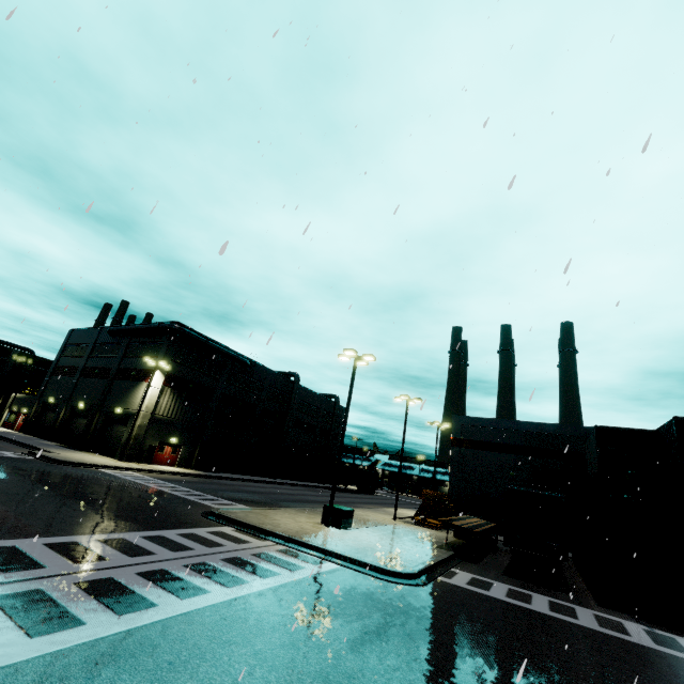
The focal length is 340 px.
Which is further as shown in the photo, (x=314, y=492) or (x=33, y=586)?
(x=314, y=492)

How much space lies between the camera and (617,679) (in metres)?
7.73

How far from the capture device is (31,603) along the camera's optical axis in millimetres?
6281

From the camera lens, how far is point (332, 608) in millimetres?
8617

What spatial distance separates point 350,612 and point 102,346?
47648mm

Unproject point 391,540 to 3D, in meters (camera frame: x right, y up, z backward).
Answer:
(2.66, -10.62, -18.33)

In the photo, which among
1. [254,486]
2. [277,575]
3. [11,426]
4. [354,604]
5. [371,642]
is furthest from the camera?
[11,426]

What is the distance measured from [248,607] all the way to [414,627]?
407cm

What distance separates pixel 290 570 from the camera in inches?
432

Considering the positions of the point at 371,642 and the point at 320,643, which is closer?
the point at 320,643

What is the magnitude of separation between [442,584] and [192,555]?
29.5ft

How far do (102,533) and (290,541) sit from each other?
22.2ft

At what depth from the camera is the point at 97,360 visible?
1692 inches

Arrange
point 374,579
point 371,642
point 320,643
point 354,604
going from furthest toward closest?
point 374,579
point 354,604
point 371,642
point 320,643

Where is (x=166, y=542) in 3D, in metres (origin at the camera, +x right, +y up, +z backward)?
(-5.86, -6.68, -11.40)

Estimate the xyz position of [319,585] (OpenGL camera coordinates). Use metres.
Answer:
(-0.68, -7.19, -10.12)

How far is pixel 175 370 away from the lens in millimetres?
37719

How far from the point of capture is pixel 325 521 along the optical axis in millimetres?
19000

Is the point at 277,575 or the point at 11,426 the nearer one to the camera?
the point at 277,575

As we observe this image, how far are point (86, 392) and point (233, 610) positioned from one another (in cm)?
4418

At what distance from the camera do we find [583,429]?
107 feet

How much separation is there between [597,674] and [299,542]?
9.82 metres

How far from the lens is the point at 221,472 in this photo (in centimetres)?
4231
